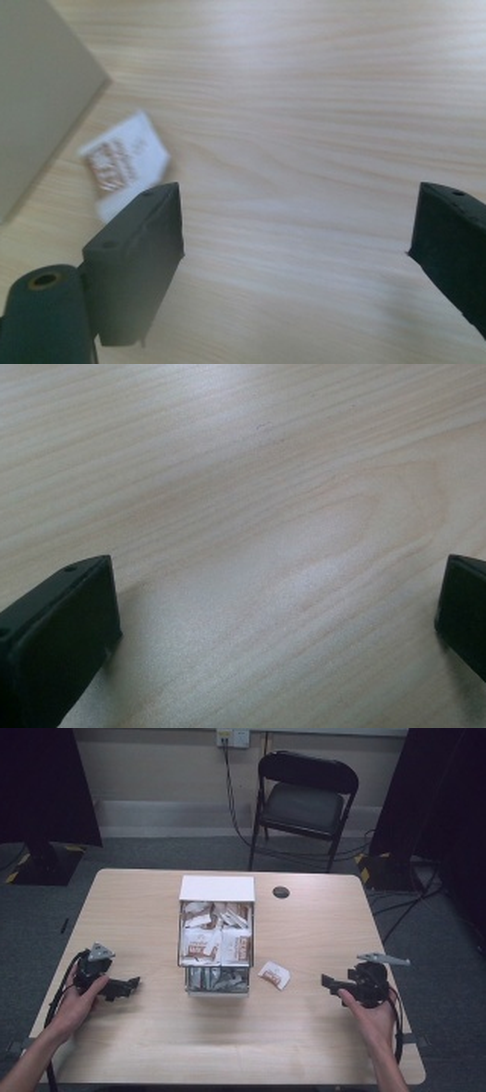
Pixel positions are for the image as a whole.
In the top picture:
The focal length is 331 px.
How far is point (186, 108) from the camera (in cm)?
21.9
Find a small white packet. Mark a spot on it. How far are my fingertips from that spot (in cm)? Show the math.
Where the fingertips would meet: at (294, 201), depth: about 11.2 cm
Small white packet: at (125, 161), depth: about 20.0 cm
Forward = object depth - fingertip depth = 20.0 - 11.2 = 8.8 cm
Right of the fingertips: about -9.6 cm
Down from the fingertips: about -1.9 cm
Distance = sqrt(forward^2 + right^2 + down^2) = sqrt(8.8^2 + (-9.6)^2 + (-1.9)^2) = 13.2 cm
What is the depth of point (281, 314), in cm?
14.2
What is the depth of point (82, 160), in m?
0.216
